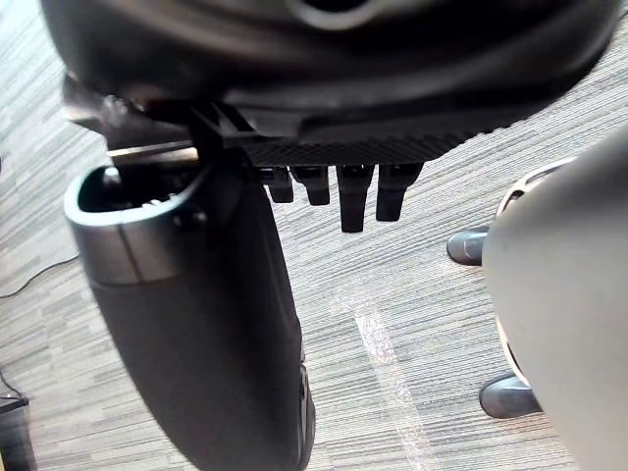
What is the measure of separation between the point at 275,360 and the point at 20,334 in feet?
4.415

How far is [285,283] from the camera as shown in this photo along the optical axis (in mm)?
73

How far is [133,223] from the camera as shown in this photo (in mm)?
40

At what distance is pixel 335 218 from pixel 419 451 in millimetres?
451

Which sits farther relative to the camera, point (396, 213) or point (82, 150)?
point (82, 150)

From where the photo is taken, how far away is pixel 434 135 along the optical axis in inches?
2.40

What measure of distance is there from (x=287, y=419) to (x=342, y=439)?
2.015 feet

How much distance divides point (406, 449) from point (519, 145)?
0.564 meters

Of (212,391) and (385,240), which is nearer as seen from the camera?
(212,391)

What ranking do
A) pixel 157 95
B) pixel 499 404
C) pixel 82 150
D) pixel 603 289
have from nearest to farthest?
pixel 157 95, pixel 603 289, pixel 499 404, pixel 82 150

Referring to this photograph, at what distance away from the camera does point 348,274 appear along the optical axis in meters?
0.574

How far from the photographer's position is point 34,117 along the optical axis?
0.942 metres

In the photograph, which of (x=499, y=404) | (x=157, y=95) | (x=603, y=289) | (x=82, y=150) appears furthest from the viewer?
(x=82, y=150)

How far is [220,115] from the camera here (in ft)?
0.156

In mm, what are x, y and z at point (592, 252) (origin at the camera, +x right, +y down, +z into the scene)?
(121, 6, 131)

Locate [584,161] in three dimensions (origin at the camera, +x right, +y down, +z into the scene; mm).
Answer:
(129, -38, 144)

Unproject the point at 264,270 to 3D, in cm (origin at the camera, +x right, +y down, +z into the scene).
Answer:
(-1.1, 0.6, 5.8)

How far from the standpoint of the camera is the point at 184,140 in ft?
0.152

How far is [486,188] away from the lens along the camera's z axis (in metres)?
0.496

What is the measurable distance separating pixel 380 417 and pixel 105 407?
757 mm

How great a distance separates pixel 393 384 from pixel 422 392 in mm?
50

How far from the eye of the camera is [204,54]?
38 mm

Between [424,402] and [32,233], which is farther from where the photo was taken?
[32,233]
